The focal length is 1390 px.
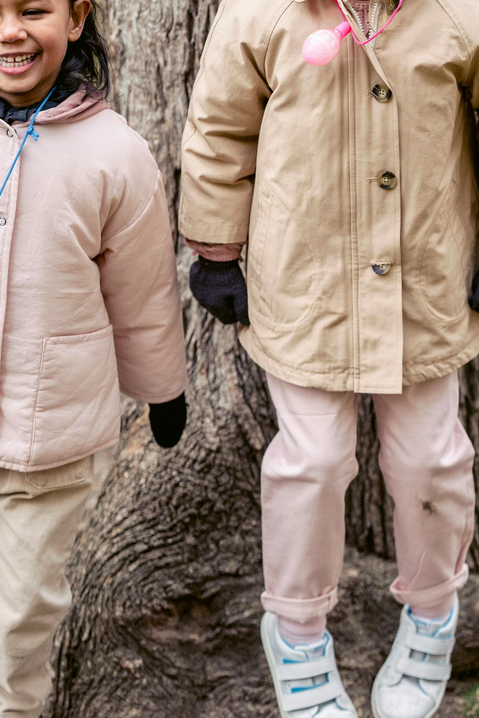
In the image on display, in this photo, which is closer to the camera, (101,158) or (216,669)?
(101,158)

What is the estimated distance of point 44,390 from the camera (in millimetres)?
2652

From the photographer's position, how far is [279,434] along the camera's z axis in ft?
9.33

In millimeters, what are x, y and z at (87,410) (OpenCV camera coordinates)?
(-294, 99, 2706)

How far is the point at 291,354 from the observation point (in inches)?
107

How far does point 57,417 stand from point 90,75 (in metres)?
0.67

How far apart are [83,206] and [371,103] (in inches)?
22.5

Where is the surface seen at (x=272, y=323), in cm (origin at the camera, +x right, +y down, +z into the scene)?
(7, -7, 275)

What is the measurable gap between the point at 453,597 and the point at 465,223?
82 cm

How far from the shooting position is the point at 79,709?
3.17 metres

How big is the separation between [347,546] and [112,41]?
1.29 meters

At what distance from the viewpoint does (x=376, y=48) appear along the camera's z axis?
8.39 ft

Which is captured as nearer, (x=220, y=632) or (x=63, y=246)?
(x=63, y=246)

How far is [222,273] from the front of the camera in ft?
9.12

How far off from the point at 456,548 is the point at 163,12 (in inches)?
51.5

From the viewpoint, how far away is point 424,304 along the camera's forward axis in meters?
2.71

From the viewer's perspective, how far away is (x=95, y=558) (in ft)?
10.5

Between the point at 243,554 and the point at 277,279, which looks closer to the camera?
the point at 277,279

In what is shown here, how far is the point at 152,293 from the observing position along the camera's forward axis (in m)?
2.76

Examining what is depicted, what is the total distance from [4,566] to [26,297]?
22.4 inches

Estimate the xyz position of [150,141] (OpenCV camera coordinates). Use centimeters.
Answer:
(-20, -48, 307)
